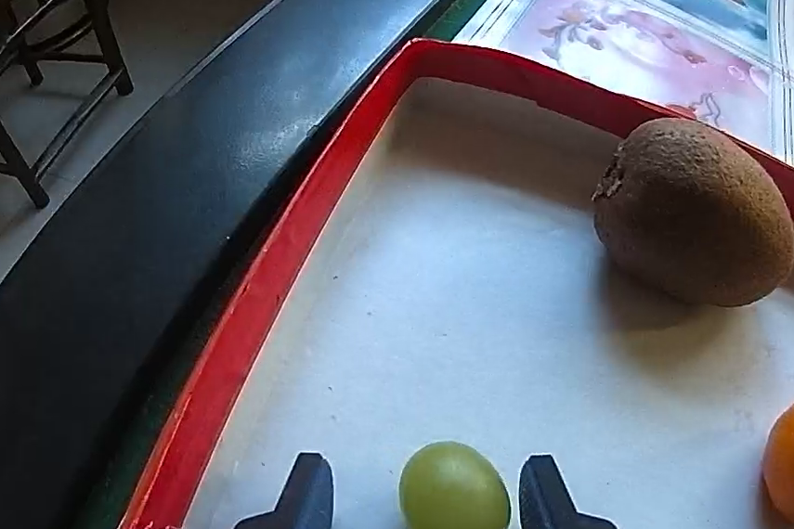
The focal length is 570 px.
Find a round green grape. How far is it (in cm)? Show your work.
Location: (452, 499)
Edge pixels: (404, 522), (501, 477)
Apparent span = sqrt((501 - 404)^2 + (522 - 477)^2) = 107 px
Physical span: about 2.2 cm
Distance from the camera = focal length * physical span / apparent span = 570 * 2.2 / 107 = 11.7 cm
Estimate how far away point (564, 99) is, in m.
0.168
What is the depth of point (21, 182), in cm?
96.4
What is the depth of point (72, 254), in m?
0.150
